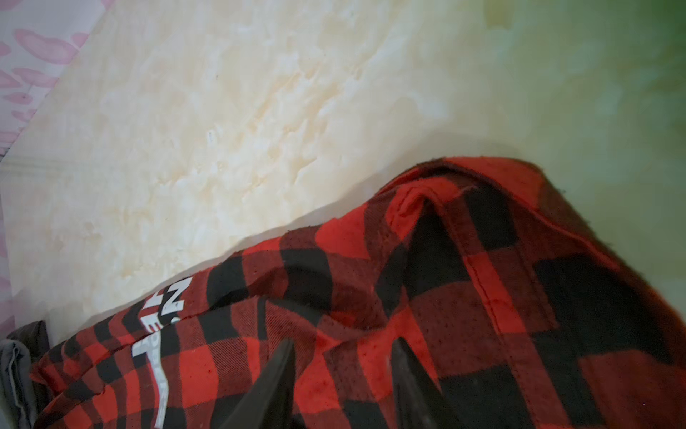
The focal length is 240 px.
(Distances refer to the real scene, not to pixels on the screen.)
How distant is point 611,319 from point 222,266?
0.224 m

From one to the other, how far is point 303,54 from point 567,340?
215 millimetres

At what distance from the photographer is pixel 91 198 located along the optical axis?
32.2 cm

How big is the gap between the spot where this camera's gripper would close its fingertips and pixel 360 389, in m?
0.067

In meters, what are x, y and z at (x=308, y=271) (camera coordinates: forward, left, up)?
(0.157, 0.021, -0.035)

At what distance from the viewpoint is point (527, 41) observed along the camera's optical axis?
116 millimetres

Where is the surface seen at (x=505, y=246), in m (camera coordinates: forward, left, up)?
(0.116, -0.080, -0.014)

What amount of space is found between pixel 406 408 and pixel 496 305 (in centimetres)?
7.3

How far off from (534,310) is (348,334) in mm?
92

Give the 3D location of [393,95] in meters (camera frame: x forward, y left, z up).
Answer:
(0.145, -0.032, 0.067)

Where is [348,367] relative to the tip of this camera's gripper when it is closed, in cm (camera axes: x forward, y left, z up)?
(4.9, -0.6, -3.5)

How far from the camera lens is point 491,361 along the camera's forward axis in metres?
0.119

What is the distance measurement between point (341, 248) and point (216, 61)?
7.71 inches

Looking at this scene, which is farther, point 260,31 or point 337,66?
point 260,31

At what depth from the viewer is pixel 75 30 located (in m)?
0.343

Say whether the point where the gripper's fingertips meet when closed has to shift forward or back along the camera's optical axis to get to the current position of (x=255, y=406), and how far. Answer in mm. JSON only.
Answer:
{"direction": "back", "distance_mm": 32}

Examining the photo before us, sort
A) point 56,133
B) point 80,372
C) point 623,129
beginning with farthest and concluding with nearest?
point 56,133
point 80,372
point 623,129

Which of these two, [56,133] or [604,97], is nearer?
[604,97]

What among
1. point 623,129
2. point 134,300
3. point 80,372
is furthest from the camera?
point 80,372

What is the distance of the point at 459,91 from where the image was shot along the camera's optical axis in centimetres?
12.9

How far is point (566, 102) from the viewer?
0.110 m

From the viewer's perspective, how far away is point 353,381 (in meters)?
0.142

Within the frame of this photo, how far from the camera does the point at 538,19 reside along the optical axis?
0.375 ft

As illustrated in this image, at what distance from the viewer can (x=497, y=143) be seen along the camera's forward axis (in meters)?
0.122

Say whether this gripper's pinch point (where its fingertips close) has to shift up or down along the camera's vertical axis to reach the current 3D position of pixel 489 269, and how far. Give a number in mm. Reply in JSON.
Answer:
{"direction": "up", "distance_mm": 25}

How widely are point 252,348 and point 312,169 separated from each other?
0.395ft

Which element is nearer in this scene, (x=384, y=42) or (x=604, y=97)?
(x=604, y=97)
